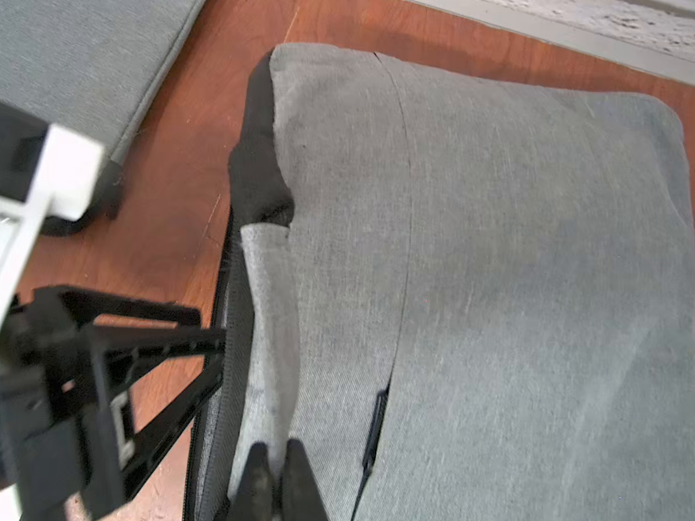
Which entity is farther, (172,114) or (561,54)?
(561,54)

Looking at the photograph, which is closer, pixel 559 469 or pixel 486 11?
pixel 559 469

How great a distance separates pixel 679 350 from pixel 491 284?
5.52 inches

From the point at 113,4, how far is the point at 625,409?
1.524 ft

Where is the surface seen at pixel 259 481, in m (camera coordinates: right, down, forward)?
(-0.017, 0.039, 0.073)

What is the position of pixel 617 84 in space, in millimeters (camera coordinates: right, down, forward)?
(216, -136, 353)

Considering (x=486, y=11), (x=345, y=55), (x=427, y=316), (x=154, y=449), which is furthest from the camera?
(x=486, y=11)

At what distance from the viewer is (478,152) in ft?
0.893

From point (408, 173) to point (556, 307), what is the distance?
11.9cm

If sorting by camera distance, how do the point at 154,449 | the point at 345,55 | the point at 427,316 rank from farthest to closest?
the point at 345,55
the point at 427,316
the point at 154,449

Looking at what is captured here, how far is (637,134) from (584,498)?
237 millimetres

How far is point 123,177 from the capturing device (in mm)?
294

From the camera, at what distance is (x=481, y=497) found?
24.1 cm

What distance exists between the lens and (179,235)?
0.293 m

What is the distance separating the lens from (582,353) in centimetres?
26.7

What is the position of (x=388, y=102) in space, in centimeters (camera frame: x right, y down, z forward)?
(2.5, -10.2, 27.3)

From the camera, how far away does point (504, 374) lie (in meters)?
0.250

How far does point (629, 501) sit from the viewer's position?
270mm

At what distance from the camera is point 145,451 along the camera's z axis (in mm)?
156

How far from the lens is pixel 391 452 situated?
22.9 cm

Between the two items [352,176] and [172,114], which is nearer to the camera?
[352,176]

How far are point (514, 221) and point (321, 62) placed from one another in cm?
16.5

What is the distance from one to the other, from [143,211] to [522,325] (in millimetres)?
280
